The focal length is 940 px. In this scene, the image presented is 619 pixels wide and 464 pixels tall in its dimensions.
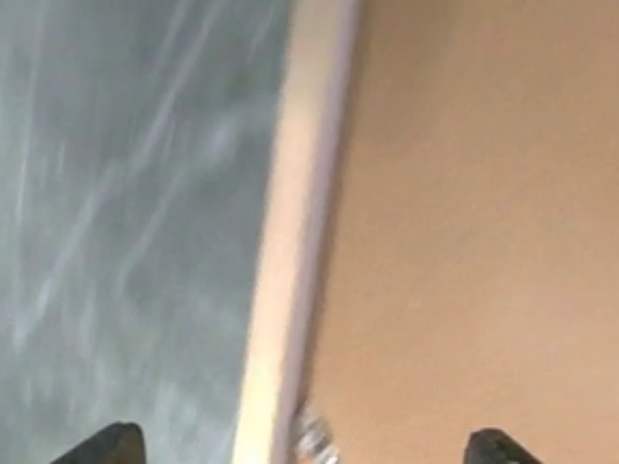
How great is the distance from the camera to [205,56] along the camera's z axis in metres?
0.308

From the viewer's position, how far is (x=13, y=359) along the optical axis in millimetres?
414

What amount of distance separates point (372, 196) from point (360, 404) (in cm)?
6.1

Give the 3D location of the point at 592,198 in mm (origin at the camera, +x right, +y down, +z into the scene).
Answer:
(63, -7, 208)

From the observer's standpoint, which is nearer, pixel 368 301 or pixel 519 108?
pixel 519 108

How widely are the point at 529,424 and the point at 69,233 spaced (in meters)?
0.212

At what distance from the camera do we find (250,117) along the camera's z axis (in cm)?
29.5

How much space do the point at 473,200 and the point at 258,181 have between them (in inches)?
3.42

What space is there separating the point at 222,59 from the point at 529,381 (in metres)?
0.144

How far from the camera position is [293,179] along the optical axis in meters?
0.275

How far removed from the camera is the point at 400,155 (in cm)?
24.7

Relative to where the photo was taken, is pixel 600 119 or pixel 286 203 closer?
pixel 600 119

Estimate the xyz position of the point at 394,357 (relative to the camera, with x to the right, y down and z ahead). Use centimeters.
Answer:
(2.4, 3.5, 25.6)

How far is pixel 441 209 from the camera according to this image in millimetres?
238

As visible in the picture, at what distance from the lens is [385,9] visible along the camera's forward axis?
0.248 meters

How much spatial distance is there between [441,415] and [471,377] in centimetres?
1.6

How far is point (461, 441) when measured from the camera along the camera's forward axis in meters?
0.242

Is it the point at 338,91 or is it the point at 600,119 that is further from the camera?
the point at 338,91

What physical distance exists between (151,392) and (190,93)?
0.111 m

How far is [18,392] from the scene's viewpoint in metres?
0.415

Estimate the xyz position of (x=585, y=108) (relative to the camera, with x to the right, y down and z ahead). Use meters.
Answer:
(0.061, -0.027, 0.207)
